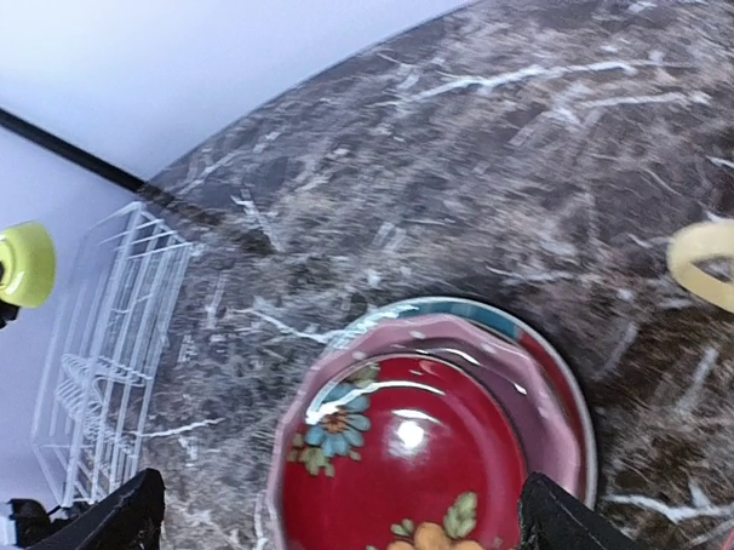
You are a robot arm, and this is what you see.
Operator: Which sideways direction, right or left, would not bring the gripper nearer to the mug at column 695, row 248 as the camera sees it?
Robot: left
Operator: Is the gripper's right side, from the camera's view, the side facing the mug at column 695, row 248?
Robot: yes
